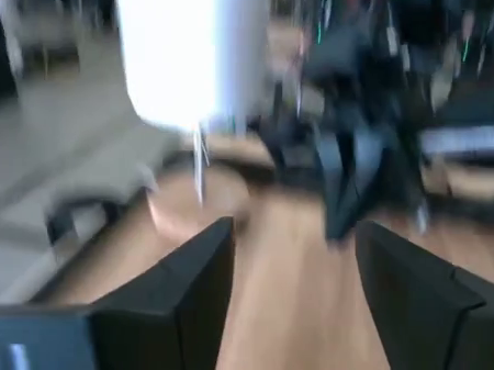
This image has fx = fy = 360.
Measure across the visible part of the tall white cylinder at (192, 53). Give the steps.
Real size ~ 14.6 cm
Edges: (123, 53), (265, 53)
Apparent size = 265 - 123 = 142 px
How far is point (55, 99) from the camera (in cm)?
306.5
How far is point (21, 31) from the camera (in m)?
3.506
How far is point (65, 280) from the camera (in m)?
0.386
